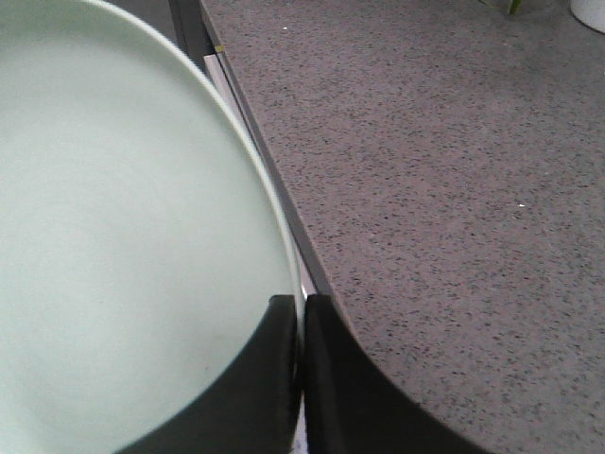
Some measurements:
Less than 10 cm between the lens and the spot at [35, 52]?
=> Nope.
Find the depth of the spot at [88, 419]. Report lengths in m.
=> 0.157
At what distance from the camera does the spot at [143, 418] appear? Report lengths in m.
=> 0.153
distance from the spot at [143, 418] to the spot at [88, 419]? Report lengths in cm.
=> 2.0
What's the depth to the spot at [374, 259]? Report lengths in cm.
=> 30.0
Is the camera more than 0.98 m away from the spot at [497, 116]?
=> Nope.
